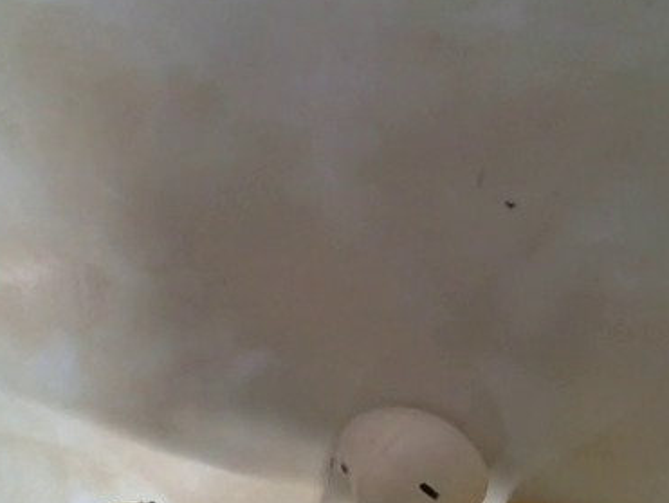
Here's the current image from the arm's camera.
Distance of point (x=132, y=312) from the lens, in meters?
0.097
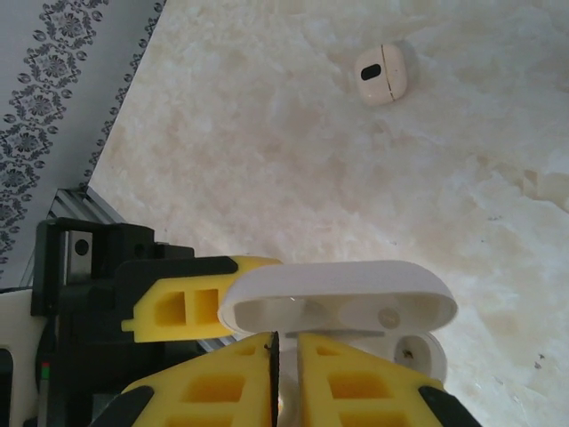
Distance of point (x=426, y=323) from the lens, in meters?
0.090
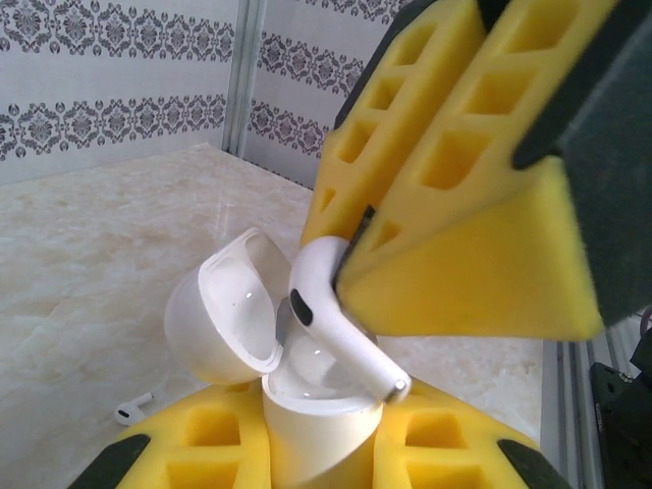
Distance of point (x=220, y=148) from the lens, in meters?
0.890
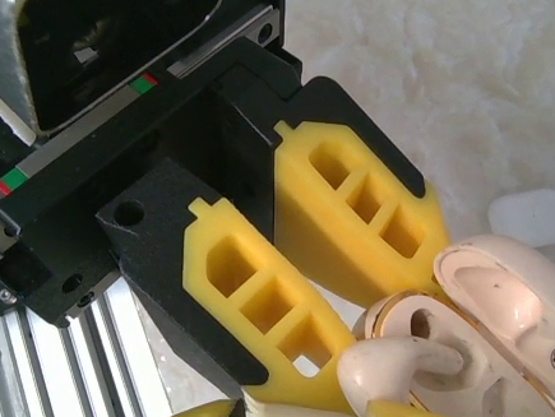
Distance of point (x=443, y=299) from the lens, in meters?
0.114
